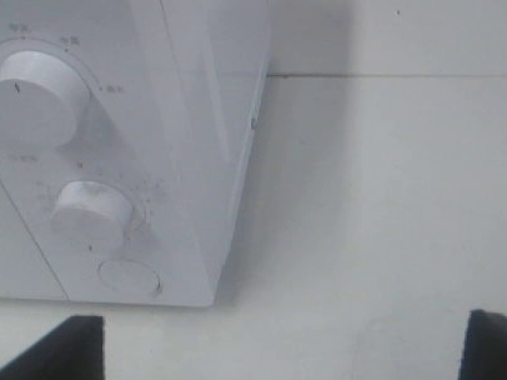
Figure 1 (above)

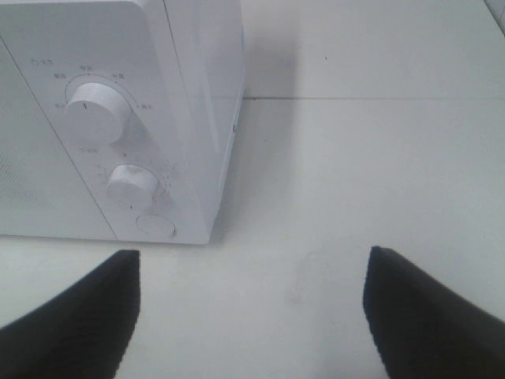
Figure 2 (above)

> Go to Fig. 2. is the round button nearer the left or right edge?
left
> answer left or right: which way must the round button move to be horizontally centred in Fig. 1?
right
